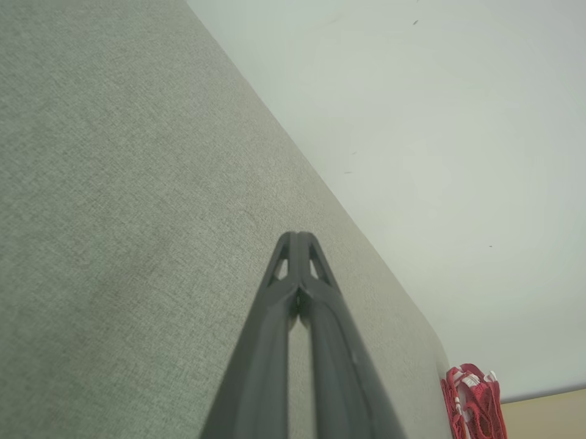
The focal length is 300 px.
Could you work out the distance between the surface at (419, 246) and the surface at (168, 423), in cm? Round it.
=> My estimate is 77 cm.
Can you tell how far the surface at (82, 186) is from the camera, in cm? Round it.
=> 15 cm or so.
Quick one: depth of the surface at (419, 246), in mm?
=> It's about 791 mm away.
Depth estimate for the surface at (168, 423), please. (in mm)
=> About 138 mm.
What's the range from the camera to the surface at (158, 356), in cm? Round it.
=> 15 cm from the camera.
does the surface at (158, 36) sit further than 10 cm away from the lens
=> Yes
